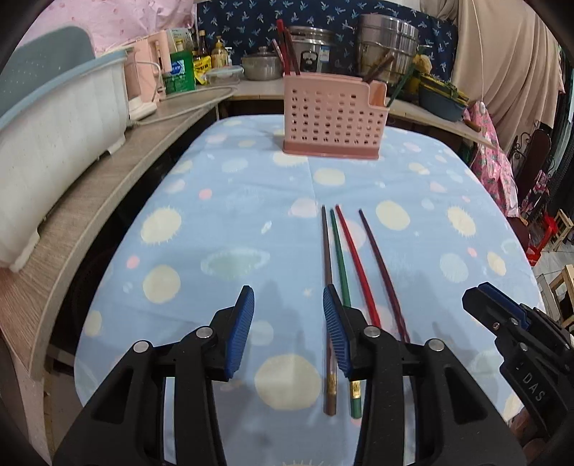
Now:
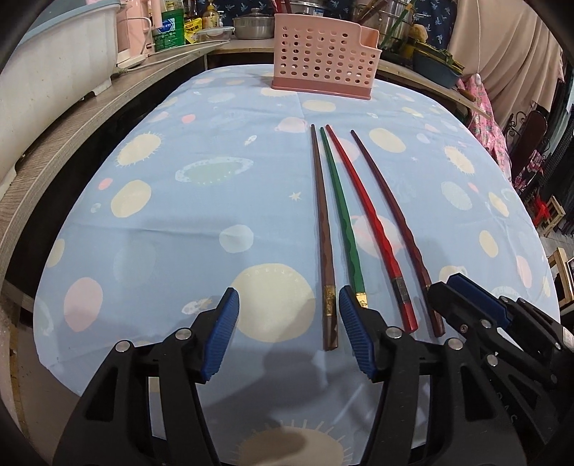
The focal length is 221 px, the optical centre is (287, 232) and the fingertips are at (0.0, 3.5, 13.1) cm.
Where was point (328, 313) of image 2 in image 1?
[331, 392]
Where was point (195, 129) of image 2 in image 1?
[213, 209]
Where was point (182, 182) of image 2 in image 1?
[208, 274]
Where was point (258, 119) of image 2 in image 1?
[272, 199]
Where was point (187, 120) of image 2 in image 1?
[205, 197]
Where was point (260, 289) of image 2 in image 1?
[276, 372]
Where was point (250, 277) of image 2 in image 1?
[269, 364]
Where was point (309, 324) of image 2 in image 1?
[314, 400]
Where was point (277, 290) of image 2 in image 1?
[291, 375]
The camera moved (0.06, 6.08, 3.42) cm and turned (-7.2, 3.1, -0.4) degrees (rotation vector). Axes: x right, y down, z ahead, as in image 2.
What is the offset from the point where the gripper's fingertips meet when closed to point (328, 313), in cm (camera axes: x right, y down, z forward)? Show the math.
Match in image 1: (331, 392)
Lens distortion: too large to triangulate
Depth ≈ 12.3 cm
Right of the camera ≈ 2.4 cm
Down from the camera ≈ 4.8 cm
From the fingertips = (right, down, depth) - fingertips = (2.4, 4.8, 12.3) - (0.0, 3.5, 13.1) = (2.4, 1.3, -0.8) cm
Between the fingers? maybe
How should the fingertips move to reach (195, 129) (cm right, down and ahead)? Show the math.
Match in image 1: (213, 209)
Lens distortion: too large to triangulate
Depth ≈ 23.2 cm
Right of the camera ≈ -11.2 cm
Down from the camera ≈ -12.5 cm
From the fingertips = (right, down, depth) - fingertips = (-11.2, -12.5, 23.2) - (0.0, 3.5, 13.1) = (-11.2, -16.0, 10.1) cm
Between the fingers? no
